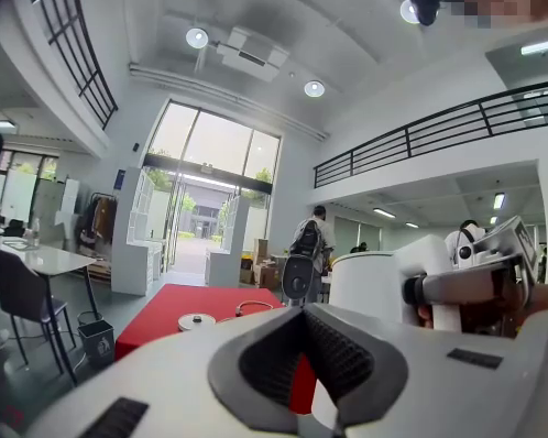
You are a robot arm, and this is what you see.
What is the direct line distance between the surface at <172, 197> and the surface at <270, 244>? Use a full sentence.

The surface at <172, 197> and the surface at <270, 244> are 245.5 centimeters apart.

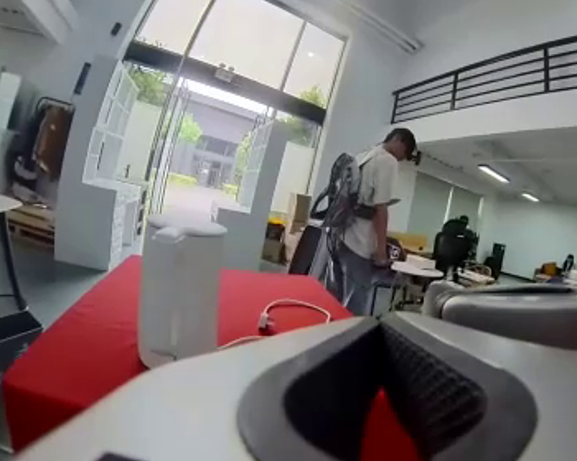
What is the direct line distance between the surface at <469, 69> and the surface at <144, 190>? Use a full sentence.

The surface at <469, 69> and the surface at <144, 190> are 457.1 centimeters apart.

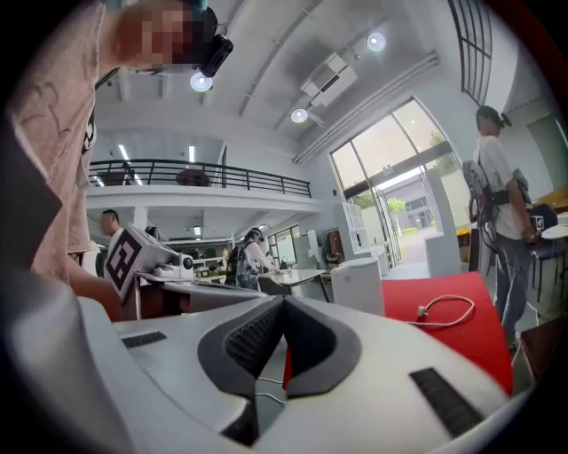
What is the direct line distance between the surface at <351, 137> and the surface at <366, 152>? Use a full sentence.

The surface at <351, 137> and the surface at <366, 152> are 72.8 centimeters apart.

